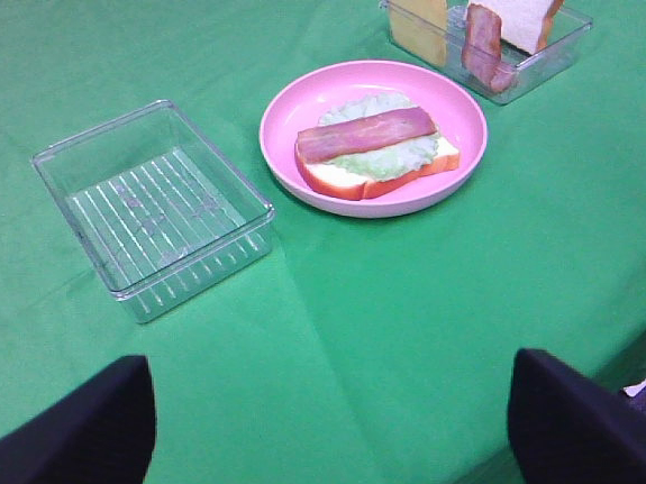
Q1. What's the overall length of the reddish-pink bacon strip at (323,143)? Tell me briefly.
A1. Roughly 0.129 meters at its longest.

Q2. How far does the reddish-pink bacon strip at (323,143) lie from the point of view of this shot? Tell me briefly.
A2. Close to 0.508 meters.

